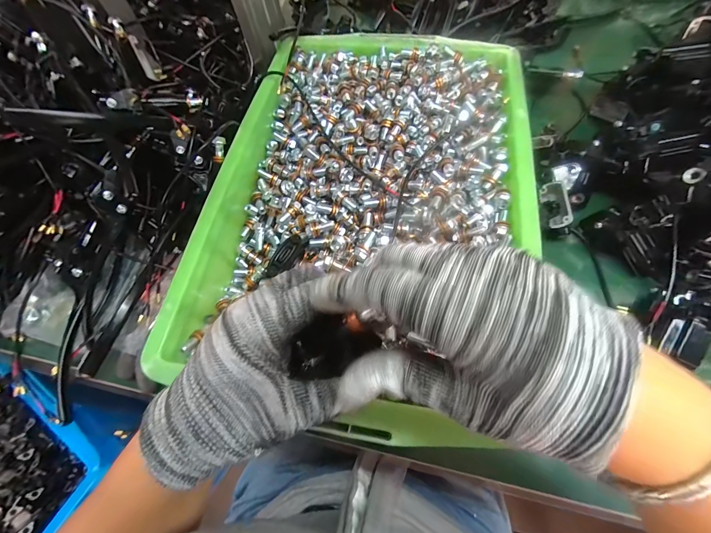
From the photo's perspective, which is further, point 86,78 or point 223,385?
point 86,78

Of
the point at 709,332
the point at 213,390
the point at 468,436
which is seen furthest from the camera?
the point at 709,332

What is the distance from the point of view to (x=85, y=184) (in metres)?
0.32

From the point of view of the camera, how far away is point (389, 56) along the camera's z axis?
37.3 centimetres

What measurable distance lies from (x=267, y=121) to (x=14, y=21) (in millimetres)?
271

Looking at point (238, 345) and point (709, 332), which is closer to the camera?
point (238, 345)

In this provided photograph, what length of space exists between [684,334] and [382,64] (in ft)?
1.38

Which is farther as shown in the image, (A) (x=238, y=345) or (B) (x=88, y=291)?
(B) (x=88, y=291)

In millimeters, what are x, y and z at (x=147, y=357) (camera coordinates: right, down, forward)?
(-154, 67, 232)

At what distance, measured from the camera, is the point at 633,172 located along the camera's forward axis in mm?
360

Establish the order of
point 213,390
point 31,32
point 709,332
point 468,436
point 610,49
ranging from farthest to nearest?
point 610,49
point 31,32
point 709,332
point 468,436
point 213,390

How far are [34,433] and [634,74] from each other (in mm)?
1000

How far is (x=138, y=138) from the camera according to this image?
1.107ft

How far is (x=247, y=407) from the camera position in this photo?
16.0cm

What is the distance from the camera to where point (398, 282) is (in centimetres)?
14.5

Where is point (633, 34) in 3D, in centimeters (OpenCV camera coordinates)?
(44.6, -37.1, 50.1)

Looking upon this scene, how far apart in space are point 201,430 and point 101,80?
15.18 inches

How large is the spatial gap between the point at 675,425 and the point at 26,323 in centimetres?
54.1

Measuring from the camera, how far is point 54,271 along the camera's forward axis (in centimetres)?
37.5

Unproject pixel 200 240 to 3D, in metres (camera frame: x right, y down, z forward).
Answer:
(-0.137, -0.023, 0.277)

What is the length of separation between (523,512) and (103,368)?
1046 millimetres

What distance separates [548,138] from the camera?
0.38 meters

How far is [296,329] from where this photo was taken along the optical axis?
0.17 metres
